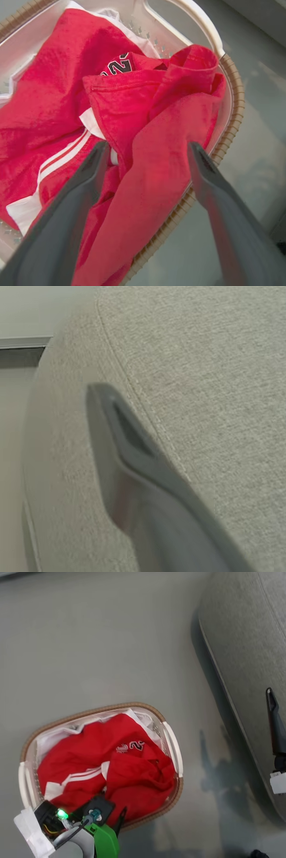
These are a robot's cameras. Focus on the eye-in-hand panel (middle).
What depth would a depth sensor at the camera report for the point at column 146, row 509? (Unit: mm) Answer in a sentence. The camera sees the point at column 146, row 509 at a depth of 83 mm.
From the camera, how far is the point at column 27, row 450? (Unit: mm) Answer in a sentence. The depth of the point at column 27, row 450 is 422 mm.
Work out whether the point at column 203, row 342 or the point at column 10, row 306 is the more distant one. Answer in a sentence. Between the point at column 203, row 342 and the point at column 10, row 306, the greater distance from the camera belongs to the point at column 10, row 306.
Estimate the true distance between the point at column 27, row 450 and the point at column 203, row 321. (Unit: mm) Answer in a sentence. The distance separating the point at column 27, row 450 and the point at column 203, row 321 is roughly 201 mm.
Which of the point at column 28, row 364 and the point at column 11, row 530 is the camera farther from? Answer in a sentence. Comparing how far the point at column 28, row 364 and the point at column 11, row 530 are from the camera, the farther is the point at column 28, row 364.
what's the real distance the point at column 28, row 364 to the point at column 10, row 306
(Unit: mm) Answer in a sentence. distance from the point at column 28, row 364 to the point at column 10, row 306 is roughly 146 mm
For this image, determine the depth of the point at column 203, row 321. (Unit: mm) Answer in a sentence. The range from the camera to the point at column 203, row 321 is 313 mm.
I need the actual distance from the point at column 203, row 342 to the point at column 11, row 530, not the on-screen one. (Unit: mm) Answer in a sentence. The 3D distance between the point at column 203, row 342 and the point at column 11, row 530 comes to 364 mm.
